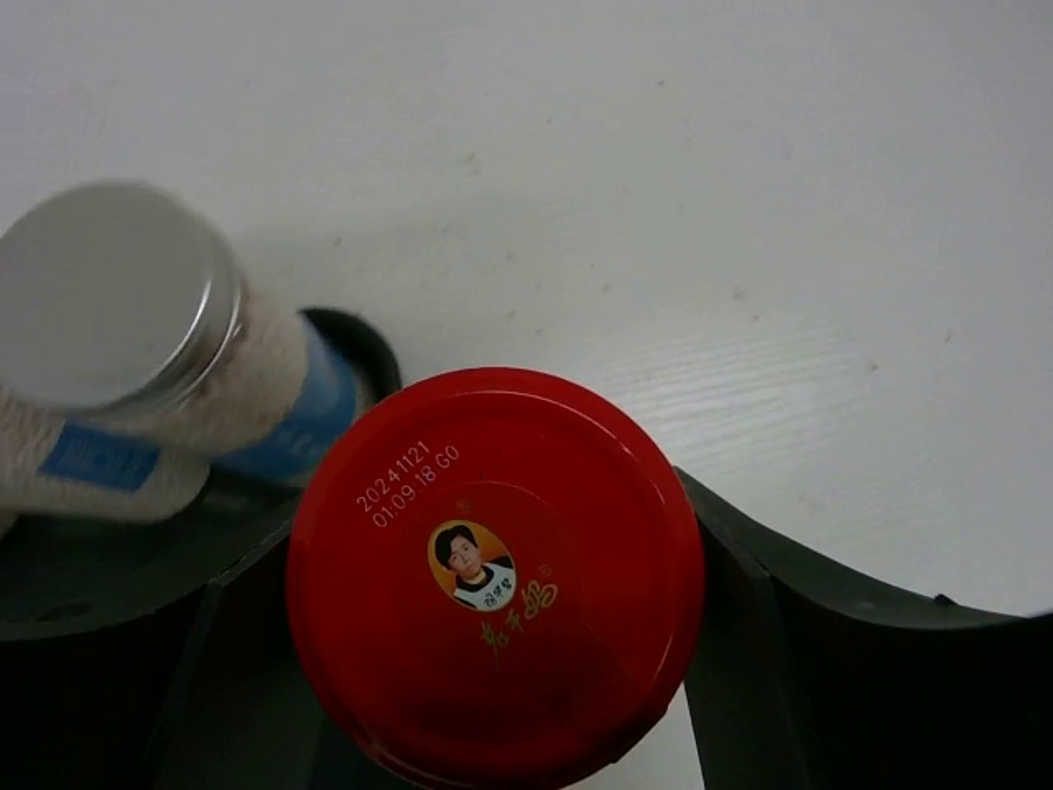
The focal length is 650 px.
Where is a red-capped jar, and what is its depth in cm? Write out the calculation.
Location: (496, 555)
Endpoints: (288, 578), (701, 578)
Span in the image = 701 − 288 = 413 px
Physical span ≈ 6.2 cm
Depth = focal length × physical span / span in the image = 650 × 6.2 / 413 = 9.8 cm
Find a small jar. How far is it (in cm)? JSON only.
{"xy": [137, 329], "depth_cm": 14.6}
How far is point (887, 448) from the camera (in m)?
0.278
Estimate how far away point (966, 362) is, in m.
0.286
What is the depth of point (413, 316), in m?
0.304
